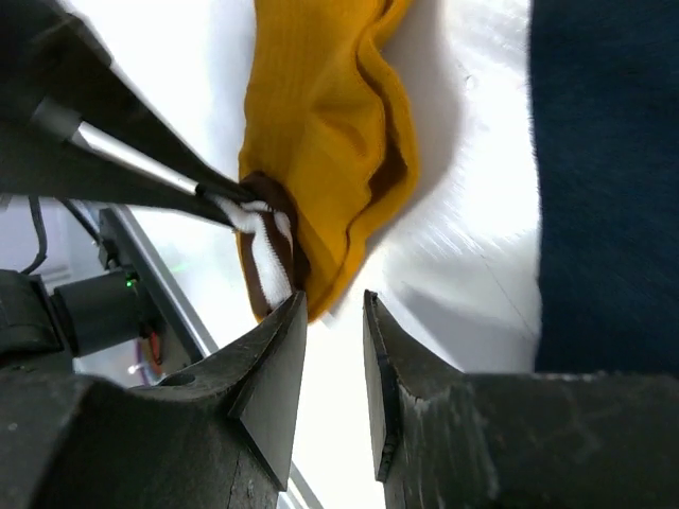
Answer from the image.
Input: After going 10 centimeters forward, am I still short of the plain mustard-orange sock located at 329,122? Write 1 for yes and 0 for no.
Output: 0
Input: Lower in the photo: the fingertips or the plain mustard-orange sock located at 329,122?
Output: the fingertips
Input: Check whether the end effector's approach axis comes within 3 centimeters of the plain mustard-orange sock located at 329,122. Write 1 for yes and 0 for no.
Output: 0
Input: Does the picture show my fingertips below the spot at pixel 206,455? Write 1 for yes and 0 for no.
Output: 0
